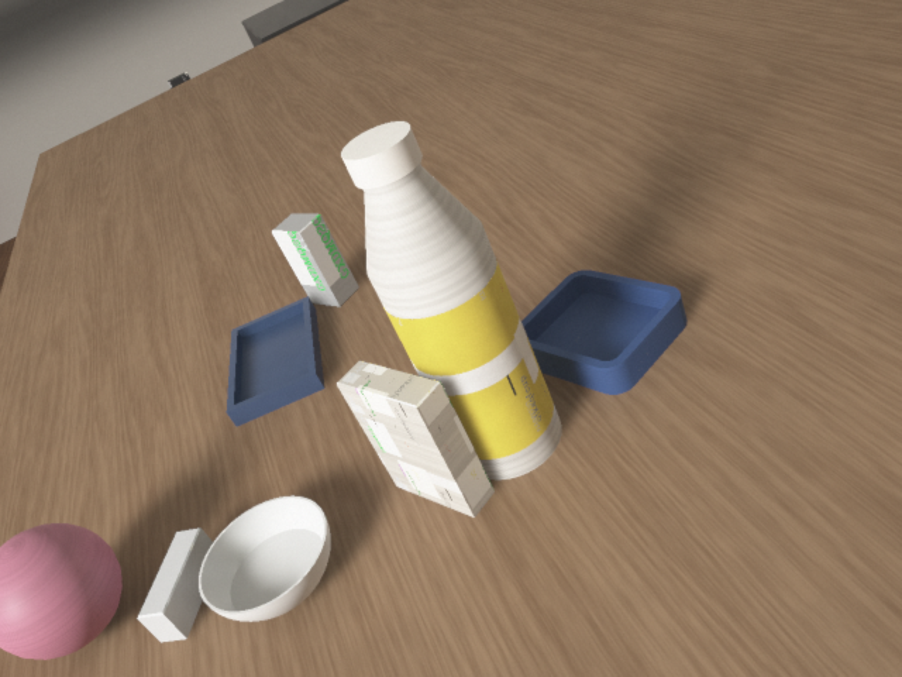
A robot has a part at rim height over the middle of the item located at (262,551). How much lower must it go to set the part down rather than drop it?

~0.6 inches

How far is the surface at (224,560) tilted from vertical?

~26°

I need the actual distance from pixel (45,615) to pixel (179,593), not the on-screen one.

~2.3 inches

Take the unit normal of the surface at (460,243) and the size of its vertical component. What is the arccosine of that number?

~68°

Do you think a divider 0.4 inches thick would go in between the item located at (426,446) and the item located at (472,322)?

no

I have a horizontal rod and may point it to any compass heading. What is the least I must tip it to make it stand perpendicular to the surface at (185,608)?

~0°

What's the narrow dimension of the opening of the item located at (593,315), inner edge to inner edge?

~2.3 inches

